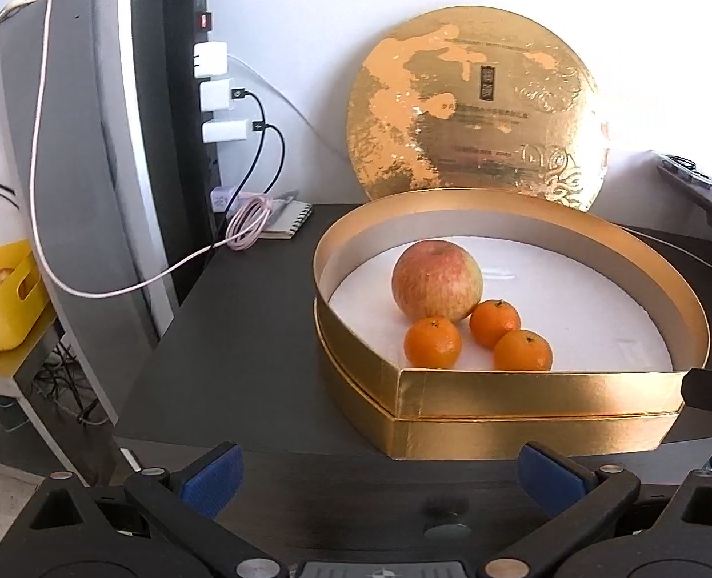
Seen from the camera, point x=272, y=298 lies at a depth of 46.7 cm.
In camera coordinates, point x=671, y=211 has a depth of 63.3 cm.
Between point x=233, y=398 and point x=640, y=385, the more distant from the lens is point x=233, y=398.
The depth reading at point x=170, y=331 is 42.4 cm.
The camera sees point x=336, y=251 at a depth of 42.9 cm.
